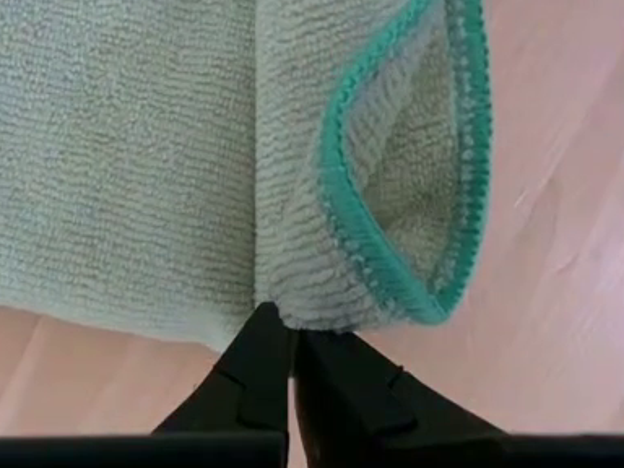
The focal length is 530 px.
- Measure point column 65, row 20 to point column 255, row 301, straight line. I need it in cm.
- Roughly 7.6 cm.
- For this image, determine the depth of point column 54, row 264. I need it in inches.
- Roughly 4.4 in.
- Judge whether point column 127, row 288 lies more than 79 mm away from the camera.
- Yes.
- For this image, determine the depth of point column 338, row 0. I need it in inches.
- Roughly 4.5 in.
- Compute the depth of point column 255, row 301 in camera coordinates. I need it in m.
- Roughly 0.111 m.
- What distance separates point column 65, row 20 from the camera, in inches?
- Roughly 4.4 in.
